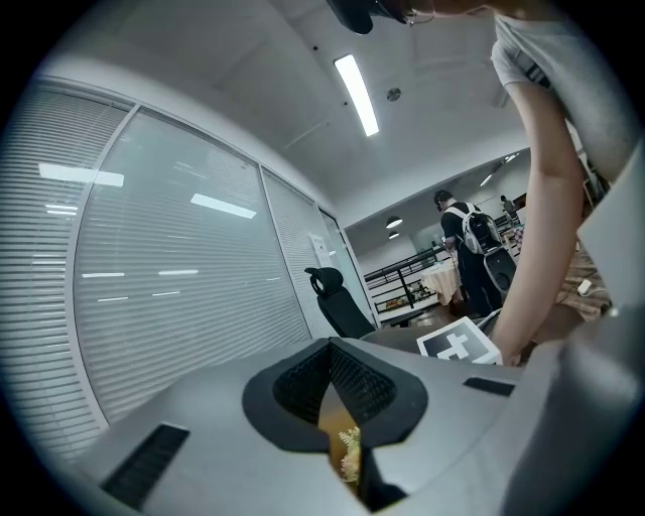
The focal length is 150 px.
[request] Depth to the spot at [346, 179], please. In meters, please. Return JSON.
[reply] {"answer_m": 3.059}
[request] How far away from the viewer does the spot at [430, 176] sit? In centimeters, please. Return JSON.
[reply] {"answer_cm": 235.7}
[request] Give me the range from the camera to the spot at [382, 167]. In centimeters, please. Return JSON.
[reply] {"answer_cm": 274.2}
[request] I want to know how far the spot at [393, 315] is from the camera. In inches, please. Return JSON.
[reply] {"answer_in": 104.4}
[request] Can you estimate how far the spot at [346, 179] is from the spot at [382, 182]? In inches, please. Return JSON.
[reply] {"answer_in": 30.7}
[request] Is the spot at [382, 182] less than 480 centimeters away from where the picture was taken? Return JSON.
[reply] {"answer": true}
